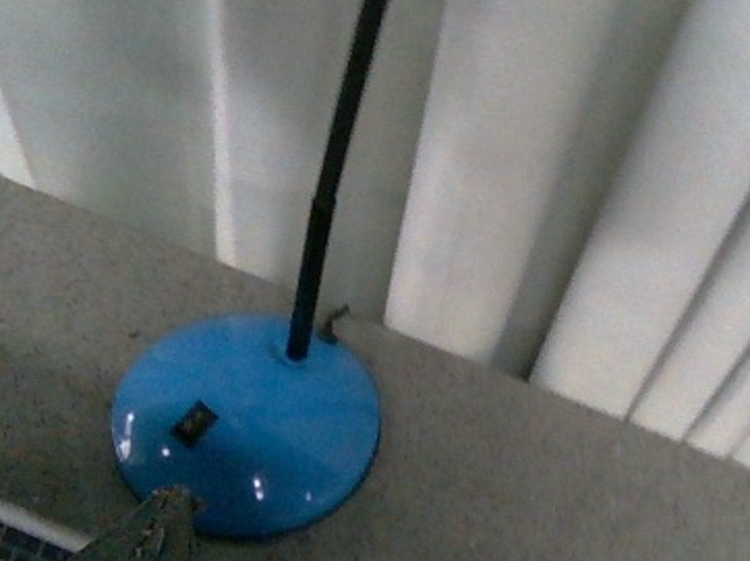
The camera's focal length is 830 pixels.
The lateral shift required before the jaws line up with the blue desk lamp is 0.111 metres to the left.
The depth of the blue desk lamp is 0.421 metres.
